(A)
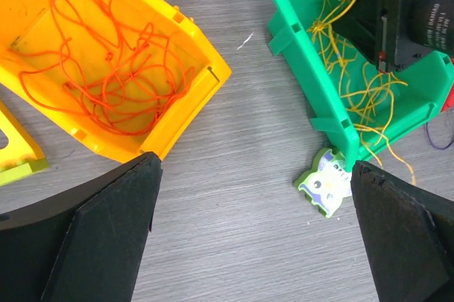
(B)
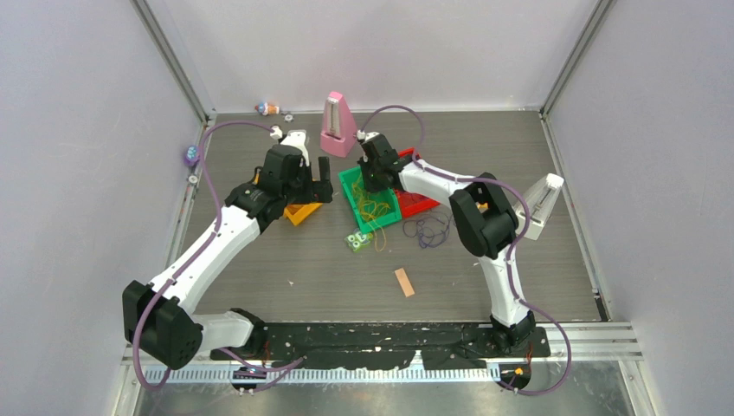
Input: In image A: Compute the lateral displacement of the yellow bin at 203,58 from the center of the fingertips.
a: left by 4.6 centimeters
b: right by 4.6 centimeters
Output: a
